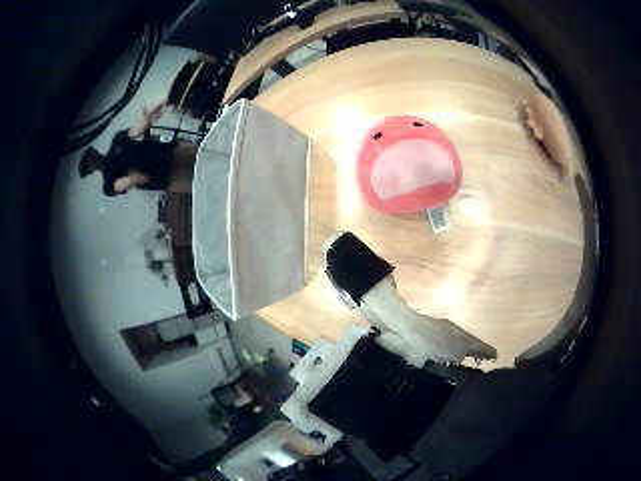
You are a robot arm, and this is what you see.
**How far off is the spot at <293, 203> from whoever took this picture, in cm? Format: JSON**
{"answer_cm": 26.1}

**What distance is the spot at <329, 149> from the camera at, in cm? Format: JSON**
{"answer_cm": 26.0}

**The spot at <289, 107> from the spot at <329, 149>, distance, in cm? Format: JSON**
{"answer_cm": 20.0}

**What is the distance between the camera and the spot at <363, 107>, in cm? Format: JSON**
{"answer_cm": 21.4}

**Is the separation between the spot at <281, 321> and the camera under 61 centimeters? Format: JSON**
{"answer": true}

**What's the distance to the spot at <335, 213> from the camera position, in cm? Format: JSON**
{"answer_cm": 26.6}

